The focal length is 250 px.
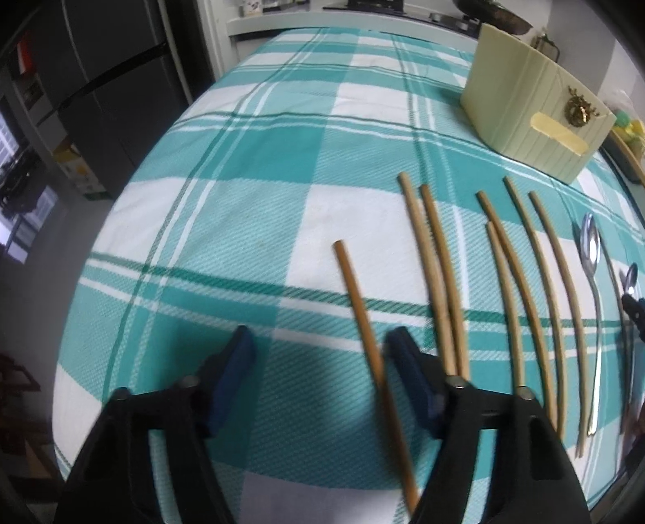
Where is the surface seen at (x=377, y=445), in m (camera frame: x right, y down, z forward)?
(0.026, 0.085, 0.093)

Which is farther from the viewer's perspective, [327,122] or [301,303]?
[327,122]

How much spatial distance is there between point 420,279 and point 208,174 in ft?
0.546

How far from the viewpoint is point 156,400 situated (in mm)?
63

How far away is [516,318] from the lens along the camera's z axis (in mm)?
116

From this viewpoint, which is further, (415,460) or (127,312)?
(127,312)

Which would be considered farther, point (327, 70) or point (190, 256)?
point (327, 70)

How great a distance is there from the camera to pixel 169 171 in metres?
0.178

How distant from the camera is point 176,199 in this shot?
162 millimetres

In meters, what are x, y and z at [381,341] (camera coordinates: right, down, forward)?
(0.029, 0.039, 0.117)

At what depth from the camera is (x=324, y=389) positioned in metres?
0.107

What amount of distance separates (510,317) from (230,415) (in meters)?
0.164

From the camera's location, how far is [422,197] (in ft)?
0.524

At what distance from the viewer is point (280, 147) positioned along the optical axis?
185 millimetres

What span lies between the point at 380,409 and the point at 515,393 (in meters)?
0.078

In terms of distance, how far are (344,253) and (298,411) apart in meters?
0.086

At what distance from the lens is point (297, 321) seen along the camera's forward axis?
123 mm

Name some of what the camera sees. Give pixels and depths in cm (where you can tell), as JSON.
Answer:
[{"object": "teal plaid cloth", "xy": [250, 168], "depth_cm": 17.4}, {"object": "dark fridge", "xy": [110, 79]}, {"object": "steel spoon", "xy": [590, 246]}, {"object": "dark brown chopstick", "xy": [358, 299], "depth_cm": 12.7}]
